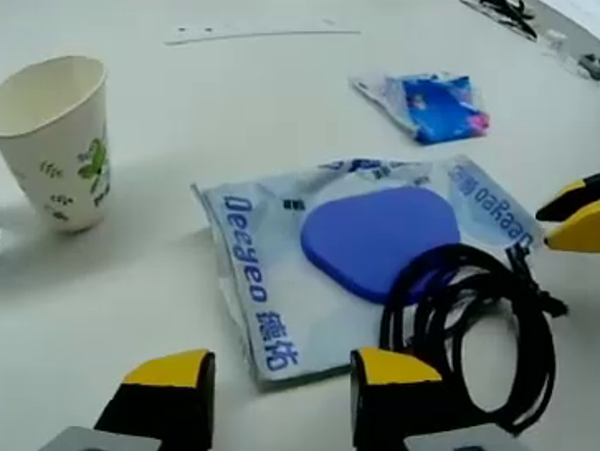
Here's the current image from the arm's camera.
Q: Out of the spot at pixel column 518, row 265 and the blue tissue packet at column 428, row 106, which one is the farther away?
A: The blue tissue packet at column 428, row 106 is the farther one.
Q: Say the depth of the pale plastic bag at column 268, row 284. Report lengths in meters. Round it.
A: Roughly 0.17 meters.
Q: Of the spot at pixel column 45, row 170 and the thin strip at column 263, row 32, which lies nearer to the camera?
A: The spot at pixel column 45, row 170, it seems.
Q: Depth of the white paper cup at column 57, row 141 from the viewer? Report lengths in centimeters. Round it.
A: It's about 12 centimeters away.
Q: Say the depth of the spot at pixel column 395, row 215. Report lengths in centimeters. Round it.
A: Around 22 centimeters.
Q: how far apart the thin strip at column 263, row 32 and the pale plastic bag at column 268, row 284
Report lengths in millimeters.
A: I'd say 365 millimeters.
